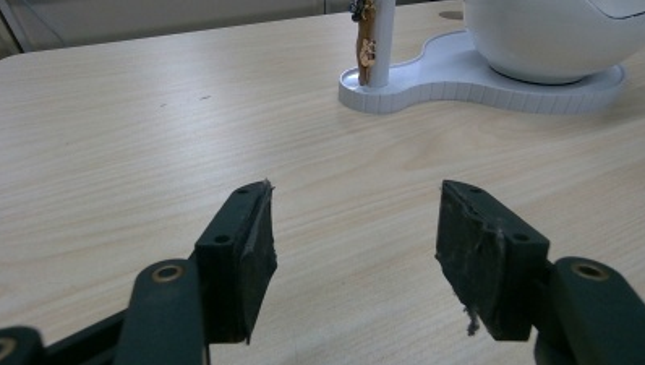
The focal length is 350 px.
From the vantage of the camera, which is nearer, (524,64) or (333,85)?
(524,64)

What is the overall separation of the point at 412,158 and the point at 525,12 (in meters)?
0.126

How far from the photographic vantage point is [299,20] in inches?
18.62

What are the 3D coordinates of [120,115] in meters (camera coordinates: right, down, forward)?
(-0.150, -0.049, 0.263)

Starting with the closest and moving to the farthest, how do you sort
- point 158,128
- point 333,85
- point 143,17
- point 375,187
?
point 375,187 < point 158,128 < point 333,85 < point 143,17

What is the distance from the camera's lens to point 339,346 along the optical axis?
0.414 ft

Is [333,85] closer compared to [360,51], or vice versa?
[360,51]

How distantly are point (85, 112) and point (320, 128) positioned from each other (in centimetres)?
18.0

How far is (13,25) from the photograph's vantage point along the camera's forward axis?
117.0cm

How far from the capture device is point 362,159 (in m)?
0.217

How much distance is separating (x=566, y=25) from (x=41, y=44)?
1.568 m

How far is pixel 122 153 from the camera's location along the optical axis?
22.4 centimetres

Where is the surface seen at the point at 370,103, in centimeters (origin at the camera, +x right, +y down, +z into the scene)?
(3.5, -5.9, 26.0)

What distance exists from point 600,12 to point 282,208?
0.731ft

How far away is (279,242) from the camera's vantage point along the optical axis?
0.165 metres

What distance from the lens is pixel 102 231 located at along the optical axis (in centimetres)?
17.1

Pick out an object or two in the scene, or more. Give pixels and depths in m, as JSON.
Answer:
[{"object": "post", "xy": [383, 36], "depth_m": 0.249}]

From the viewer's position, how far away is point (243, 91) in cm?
29.6
